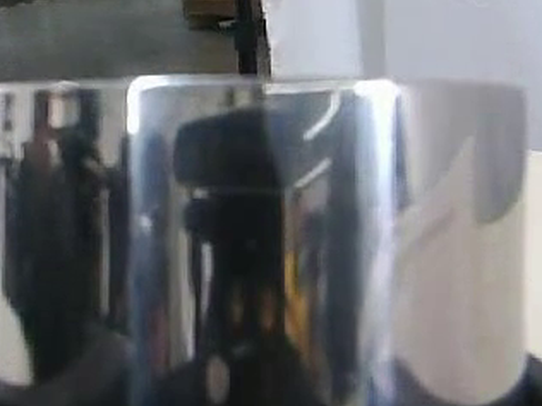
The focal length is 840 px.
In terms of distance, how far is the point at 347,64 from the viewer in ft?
3.10

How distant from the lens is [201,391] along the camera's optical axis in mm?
86

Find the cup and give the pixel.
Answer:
(247,261)

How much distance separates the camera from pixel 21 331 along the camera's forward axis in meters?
0.09

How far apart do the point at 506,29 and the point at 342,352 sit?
784 millimetres

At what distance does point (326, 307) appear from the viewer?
86mm

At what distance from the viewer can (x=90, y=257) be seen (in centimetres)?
8.7

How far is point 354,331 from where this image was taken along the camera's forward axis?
8.7 centimetres

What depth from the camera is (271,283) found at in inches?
3.35

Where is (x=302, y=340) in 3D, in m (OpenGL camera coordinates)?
(0.003, -0.014, -0.086)

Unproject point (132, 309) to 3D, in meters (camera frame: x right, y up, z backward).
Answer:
(-0.014, -0.011, -0.086)

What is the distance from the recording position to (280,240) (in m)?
0.08
